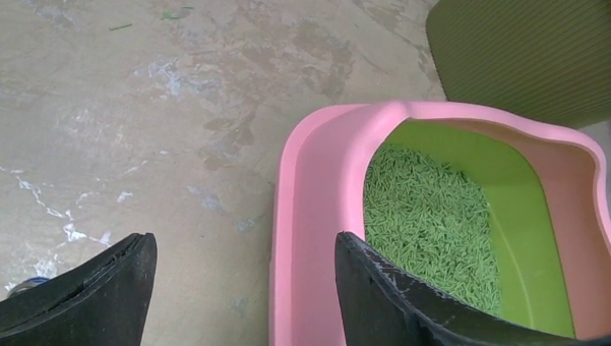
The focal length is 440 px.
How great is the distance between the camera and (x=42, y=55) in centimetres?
35.5

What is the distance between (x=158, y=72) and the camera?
0.39 meters

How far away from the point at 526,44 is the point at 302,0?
0.751ft

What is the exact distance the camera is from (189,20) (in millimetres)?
421

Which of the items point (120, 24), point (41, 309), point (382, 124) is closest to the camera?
point (41, 309)

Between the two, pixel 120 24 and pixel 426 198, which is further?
pixel 426 198

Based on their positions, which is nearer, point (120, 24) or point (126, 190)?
point (126, 190)

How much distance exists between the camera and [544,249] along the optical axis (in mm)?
430

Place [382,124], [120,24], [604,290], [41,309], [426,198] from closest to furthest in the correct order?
[41,309] < [382,124] < [604,290] < [120,24] < [426,198]

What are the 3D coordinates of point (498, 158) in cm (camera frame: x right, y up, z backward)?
(18.7, 1.5, -44.4)

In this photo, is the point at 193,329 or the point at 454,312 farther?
the point at 193,329

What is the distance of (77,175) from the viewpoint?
1.121 feet

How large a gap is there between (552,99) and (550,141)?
0.09 m

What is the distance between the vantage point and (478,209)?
1.534ft

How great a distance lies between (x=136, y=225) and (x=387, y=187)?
0.23m

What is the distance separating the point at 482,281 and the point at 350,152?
0.25 metres

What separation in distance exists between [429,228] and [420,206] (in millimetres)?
23

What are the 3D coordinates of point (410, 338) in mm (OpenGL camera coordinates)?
(18, -28, -77)

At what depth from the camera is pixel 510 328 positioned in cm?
7.4

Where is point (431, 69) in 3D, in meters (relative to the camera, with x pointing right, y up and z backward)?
(0.148, 0.123, -0.532)

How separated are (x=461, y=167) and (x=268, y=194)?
8.23 inches

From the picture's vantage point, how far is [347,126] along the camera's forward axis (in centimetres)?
29.7

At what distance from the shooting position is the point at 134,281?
0.390ft
